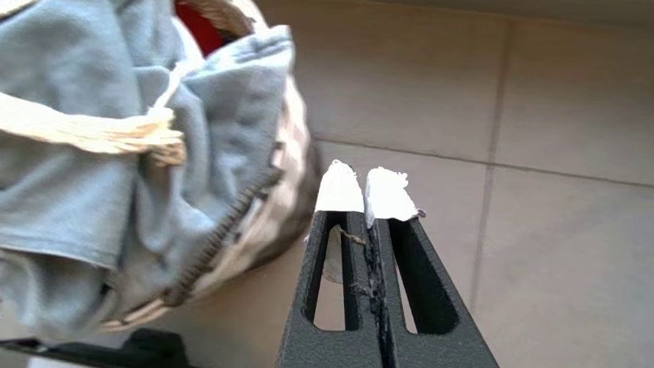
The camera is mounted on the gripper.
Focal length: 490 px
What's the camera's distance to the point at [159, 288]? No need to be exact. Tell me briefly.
Roughly 387 mm from the viewpoint.
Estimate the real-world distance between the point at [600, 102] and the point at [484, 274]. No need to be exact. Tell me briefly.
About 313 mm apart.
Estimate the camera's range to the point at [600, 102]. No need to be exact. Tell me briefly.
739 mm from the camera.
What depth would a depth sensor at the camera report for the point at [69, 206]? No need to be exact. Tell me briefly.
Roughly 354 mm.
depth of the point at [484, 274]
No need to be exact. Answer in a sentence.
The point at [484, 274] sits about 717 mm away.
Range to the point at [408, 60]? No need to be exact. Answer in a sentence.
I'd say 789 mm.
